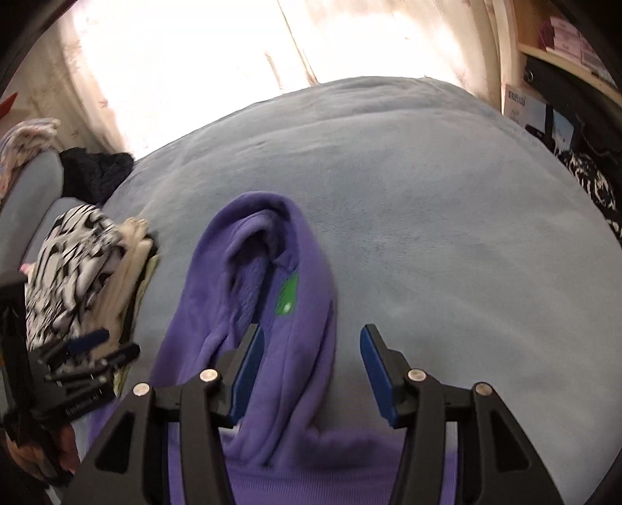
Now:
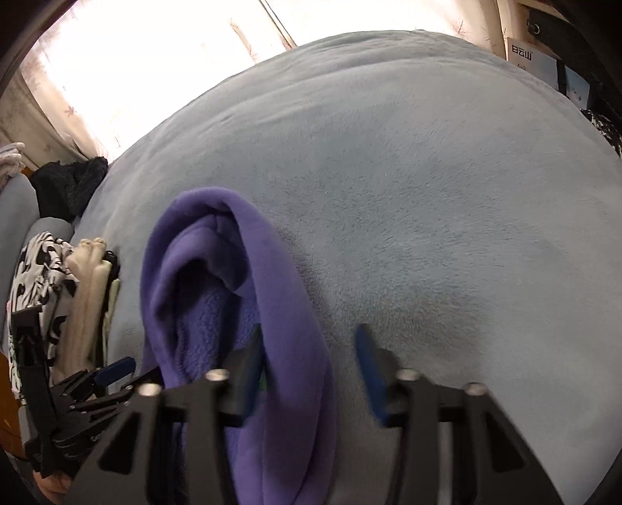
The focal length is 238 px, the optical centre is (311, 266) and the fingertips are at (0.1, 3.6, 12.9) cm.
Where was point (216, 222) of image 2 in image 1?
[271, 214]
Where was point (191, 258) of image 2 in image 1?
[259, 230]
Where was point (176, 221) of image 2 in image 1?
[242, 208]
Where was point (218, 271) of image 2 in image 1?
[270, 243]
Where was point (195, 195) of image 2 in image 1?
[260, 195]
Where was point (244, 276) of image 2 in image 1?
[281, 251]
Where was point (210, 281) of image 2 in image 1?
[261, 249]
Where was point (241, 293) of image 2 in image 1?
[278, 262]
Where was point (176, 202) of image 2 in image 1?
[244, 197]
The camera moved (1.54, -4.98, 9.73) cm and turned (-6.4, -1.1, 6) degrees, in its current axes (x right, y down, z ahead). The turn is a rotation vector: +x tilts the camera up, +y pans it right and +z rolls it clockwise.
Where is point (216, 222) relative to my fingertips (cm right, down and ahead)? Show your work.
Same point in image 1: (271, 214)
Lens distortion: too large to triangulate
Estimated depth ≈ 13.3 cm
Right of the camera ≈ -5.7 cm
Down from the camera ≈ -2.6 cm
Offset = (right, down, depth) - fingertips = (-5.7, -2.6, 13.3) - (0.1, 3.6, 12.9) = (-5.8, -6.2, 0.4) cm
Would closing now pinch that exact spot? no
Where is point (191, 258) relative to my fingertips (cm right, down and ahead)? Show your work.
Same point in image 1: (259, 230)
Lens distortion: too large to triangulate
Estimated depth ≈ 12.6 cm
Right of the camera ≈ -7.0 cm
Down from the camera ≈ -0.5 cm
Offset = (right, down, depth) - fingertips = (-7.0, -0.5, 12.6) - (0.1, 3.6, 12.9) = (-7.1, -4.1, -0.3) cm
Would closing now pinch that exact spot? no
